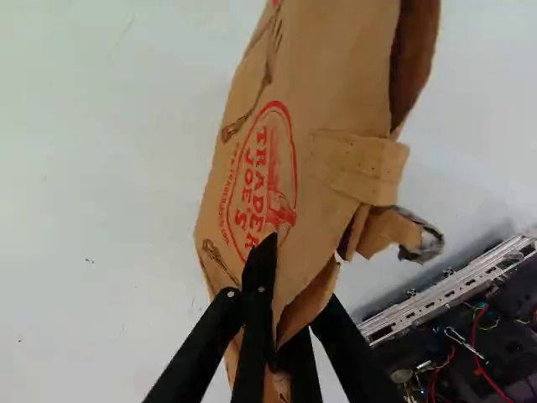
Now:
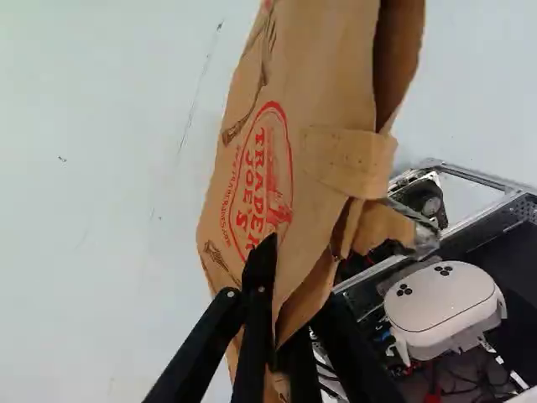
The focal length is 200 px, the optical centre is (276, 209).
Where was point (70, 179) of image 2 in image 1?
[101, 279]
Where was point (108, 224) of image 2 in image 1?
[145, 319]
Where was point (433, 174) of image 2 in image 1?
out of view
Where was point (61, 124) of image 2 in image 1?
[85, 226]
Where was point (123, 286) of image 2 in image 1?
hidden
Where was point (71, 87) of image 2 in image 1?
[92, 187]
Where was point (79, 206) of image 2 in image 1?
[113, 304]
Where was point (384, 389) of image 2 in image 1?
on the gripper
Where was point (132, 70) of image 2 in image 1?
[159, 160]
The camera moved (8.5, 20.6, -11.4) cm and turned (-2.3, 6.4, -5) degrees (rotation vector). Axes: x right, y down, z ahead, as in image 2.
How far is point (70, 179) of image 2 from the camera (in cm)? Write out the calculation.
In image 1: (101, 279)
Lens distortion: small
Without the rotation = (101, 279) rotated by (2.3, -6.4, 5) degrees = (54, 260)
Parallax in y = 260 - 179 = 81 px
Pixels from centre = 260 - 209 = 51 px
Depth = (focal length * move down - pixels from centre * move ahead) / parallax = (200 * 20.6 - 51 * (-11.4)) / 81 = (4120 - (-581.4)) / 81 = 4701.4 / 81 = 58.0 cm
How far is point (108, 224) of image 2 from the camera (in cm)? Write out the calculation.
In image 1: (145, 319)
Lens distortion: small
Without the rotation = (145, 319) rotated by (2.3, -6.4, 5) degrees = (104, 304)
Parallax in y = 304 - 224 = 80 px
Pixels from centre = 304 - 209 = 95 px
Depth = (focal length * move down - pixels from centre * move ahead) / parallax = (200 * 20.6 - 95 * (-11.4)) / 80 = (4120 - (-1083)) / 80 = 5203 / 80 = 65.0 cm
